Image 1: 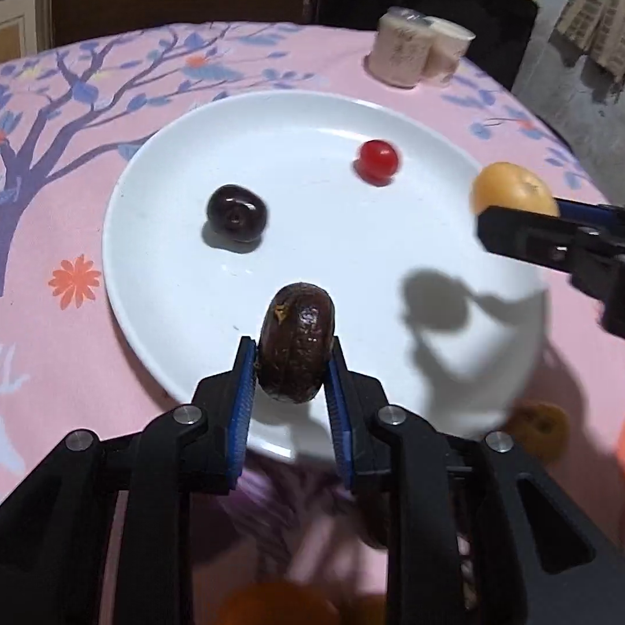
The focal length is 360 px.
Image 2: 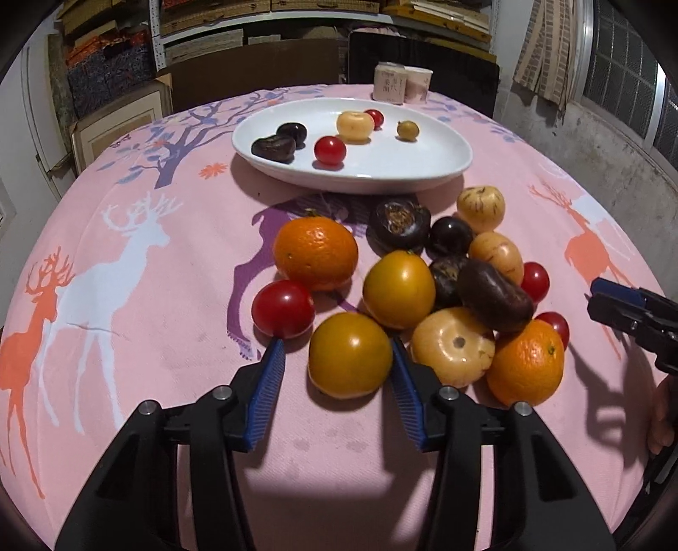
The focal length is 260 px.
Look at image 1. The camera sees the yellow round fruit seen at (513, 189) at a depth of 12.0 centimeters.
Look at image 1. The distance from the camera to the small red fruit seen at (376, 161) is 23.1 centimeters.
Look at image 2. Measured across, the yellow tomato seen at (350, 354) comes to 3.5 centimeters.
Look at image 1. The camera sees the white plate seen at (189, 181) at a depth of 20.8 centimeters.
